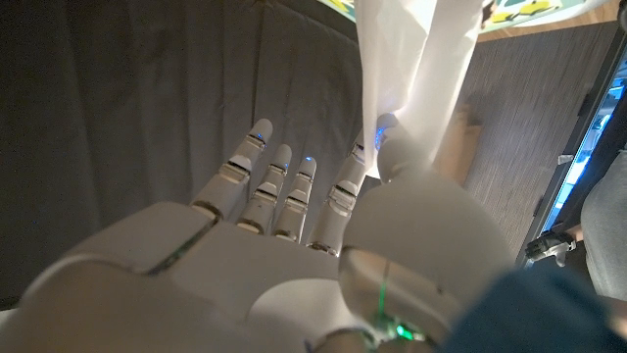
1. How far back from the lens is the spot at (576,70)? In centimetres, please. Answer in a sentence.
The spot at (576,70) sits 150.7 centimetres from the camera.
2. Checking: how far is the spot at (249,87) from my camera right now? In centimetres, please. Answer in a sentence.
Measured from the camera, the spot at (249,87) is 63.8 centimetres away.
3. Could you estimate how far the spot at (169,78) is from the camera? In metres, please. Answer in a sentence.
From the viewpoint of this photo, the spot at (169,78) is 0.538 metres away.
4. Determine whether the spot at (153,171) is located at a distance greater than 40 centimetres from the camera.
yep
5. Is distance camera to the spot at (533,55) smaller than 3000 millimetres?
yep
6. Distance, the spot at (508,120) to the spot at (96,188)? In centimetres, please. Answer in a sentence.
The estimated distance from the spot at (96,188) to the spot at (508,120) is 216.8 centimetres.
